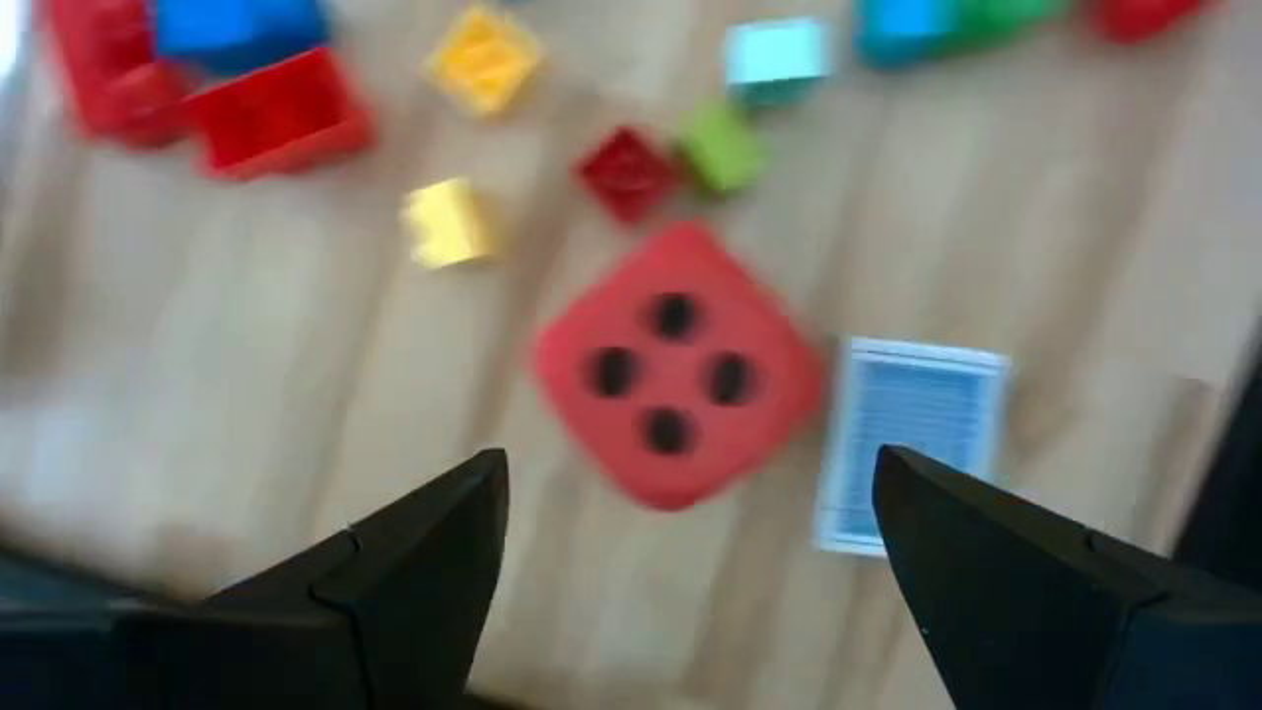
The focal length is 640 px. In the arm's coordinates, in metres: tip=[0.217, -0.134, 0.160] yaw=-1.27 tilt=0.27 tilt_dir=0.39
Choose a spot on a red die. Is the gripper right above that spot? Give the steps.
Red die: pixel (675, 369)
Spot straight below the gripper: (676, 397)
Error right in the picture: about 0.000 m
Error up in the picture: about 0.009 m
Picture right, in the arm's axes = (cos(yaw), sin(yaw)) = (cos(-1.27), sin(-1.27)) = (0.296, -0.955)
Picture up, in the arm's axes = (-sin(yaw), cos(yaw)) = (0.955, 0.296)
Move = error right * picture right + error up * picture up = 0.000 * (0.296, -0.955) + 0.009 * (0.955, 0.296) = (0.009, 0.003) m
Target = tip + move = (0.217, -0.134) + (0.009, 0.003) = (0.226, -0.131) m
Distance to move = sqrt(0.009^2 + 0.003^2) = 0.009 m
Lined up (within 0.02 m)? 0.009 < 0.02, so yes
